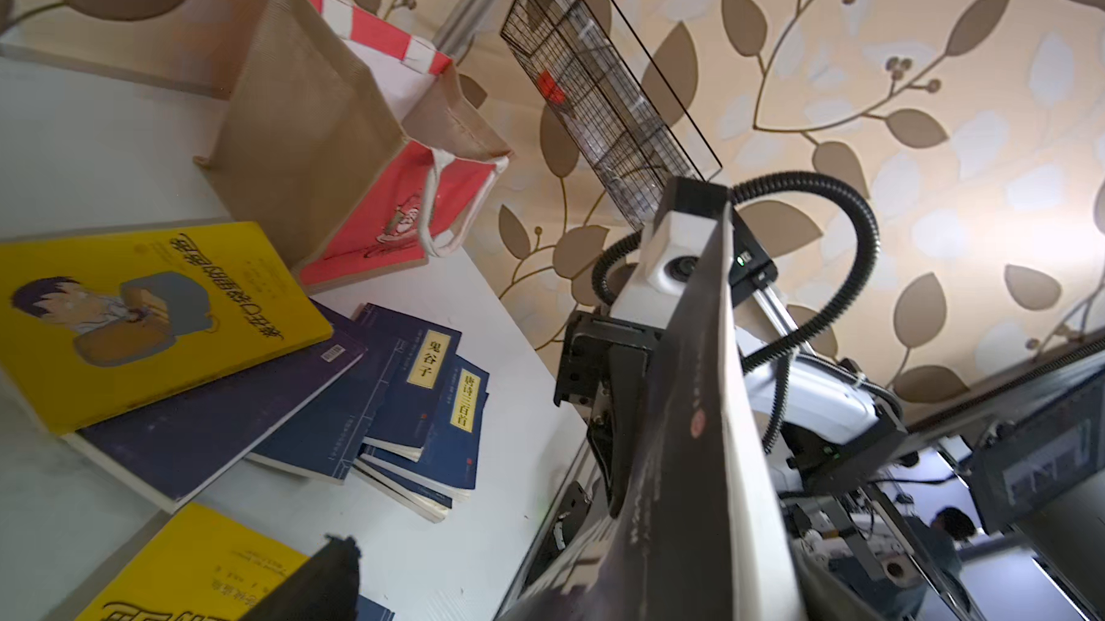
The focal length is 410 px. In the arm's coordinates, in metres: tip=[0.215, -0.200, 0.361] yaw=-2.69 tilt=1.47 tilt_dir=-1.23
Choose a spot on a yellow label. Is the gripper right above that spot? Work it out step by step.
Yellow label: at (427, 364)
Spot straight below the gripper: (563, 559)
Gap right in the picture ~ 0.051 m (as if seen from straight overhead; perspective puts the point's pixel left of the landing spot)
Gap up in the picture ~ 0.345 m
Picture right, in the arm's axes = (cos(yaw), sin(yaw)) = (cos(-2.69), sin(-2.69)) = (-0.900, -0.436)
Picture up, in the arm's axes = (-sin(yaw), cos(yaw)) = (0.436, -0.900)
Move = gap right * picture right + gap up * picture up = 0.051 * (-0.900, -0.436) + 0.345 * (0.436, -0.900) = (0.105, -0.333) m
Target = tip + move = (0.215, -0.200) + (0.105, -0.333) = (0.320, -0.533) m
Distance to move = sqrt(0.105**2 + (-0.333)**2) = 0.349 m
Lined up (within 0.02 m)? 0.349 >= 0.02, so no
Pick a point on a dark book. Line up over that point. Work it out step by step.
Dark book: at (399, 430)
Spot straight below the gripper: (563, 559)
Gap right in the picture ~ 0.050 m (as if seen from straight overhead; perspective puts the point's pixel left of the landing spot)
Gap up in the picture ~ 0.247 m
Picture right, in the arm's axes = (cos(yaw), sin(yaw)) = (cos(-2.69), sin(-2.69)) = (-0.900, -0.436)
Picture up, in the arm's axes = (-sin(yaw), cos(yaw)) = (0.436, -0.900)
Move = gap right * picture right + gap up * picture up = 0.050 * (-0.900, -0.436) + 0.247 * (0.436, -0.900) = (0.063, -0.244) m
Target = tip + move = (0.215, -0.200) + (0.063, -0.244) = (0.278, -0.444) m
Distance to move = sqrt(0.063**2 + (-0.244)**2) = 0.252 m
Lined up to begin with (within 0.02 m)? 0.252 >= 0.02, so no
